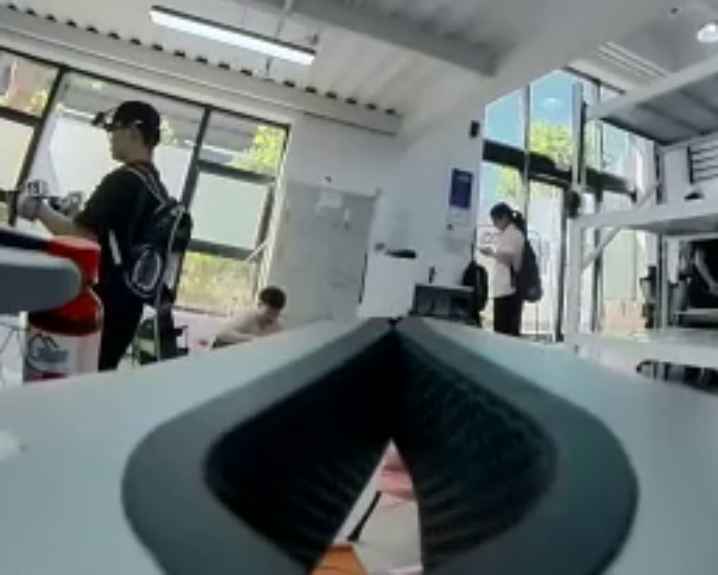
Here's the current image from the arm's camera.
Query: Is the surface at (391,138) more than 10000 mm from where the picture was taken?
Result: no
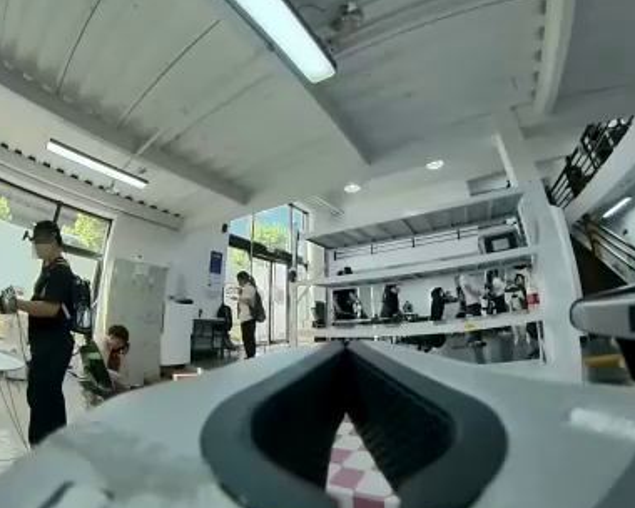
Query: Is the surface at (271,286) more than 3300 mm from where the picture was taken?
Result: yes
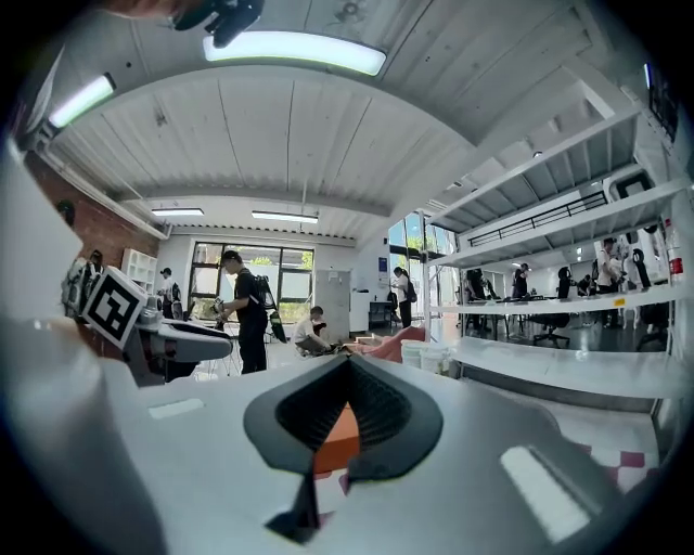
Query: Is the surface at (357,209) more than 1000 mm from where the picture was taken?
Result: yes
